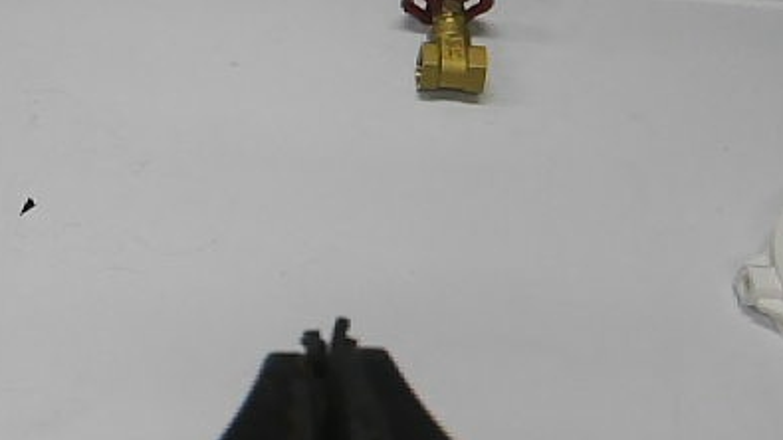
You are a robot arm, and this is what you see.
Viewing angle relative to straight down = 43°
